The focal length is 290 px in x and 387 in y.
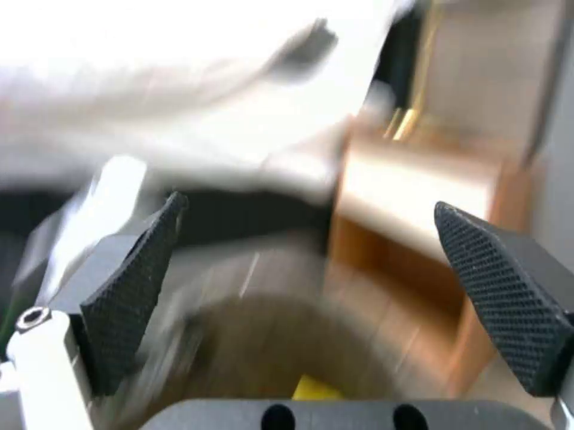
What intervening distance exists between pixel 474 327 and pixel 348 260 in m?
0.372

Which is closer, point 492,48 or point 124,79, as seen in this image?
point 124,79

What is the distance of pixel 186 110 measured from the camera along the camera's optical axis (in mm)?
556

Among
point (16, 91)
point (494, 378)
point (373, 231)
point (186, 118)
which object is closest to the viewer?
point (16, 91)

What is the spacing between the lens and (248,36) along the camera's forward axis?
0.594 meters

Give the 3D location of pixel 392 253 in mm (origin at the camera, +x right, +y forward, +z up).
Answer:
(370, 1030, -104)

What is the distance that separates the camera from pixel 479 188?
1.830 ft

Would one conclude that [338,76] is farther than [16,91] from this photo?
Yes

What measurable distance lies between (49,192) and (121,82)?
184 mm

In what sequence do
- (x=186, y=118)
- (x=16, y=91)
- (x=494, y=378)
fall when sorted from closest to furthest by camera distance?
1. (x=16, y=91)
2. (x=186, y=118)
3. (x=494, y=378)

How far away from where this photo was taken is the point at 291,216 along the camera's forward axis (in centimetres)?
82.0

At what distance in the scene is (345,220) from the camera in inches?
34.29

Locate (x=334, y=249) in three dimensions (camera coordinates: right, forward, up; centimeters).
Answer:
(14.0, 87.0, -7.8)

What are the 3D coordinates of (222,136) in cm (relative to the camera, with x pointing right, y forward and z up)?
(-13.7, 61.3, 12.3)

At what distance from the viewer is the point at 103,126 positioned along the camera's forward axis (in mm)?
475

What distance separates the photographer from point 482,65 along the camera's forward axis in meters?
0.801

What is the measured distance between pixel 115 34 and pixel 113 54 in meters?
0.022

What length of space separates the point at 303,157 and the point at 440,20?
1.807ft

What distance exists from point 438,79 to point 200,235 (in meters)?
0.782

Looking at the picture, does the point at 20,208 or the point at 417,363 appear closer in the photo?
the point at 20,208

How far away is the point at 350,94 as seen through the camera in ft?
2.676

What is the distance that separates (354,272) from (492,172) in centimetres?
48.9

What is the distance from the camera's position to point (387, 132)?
29.31 inches
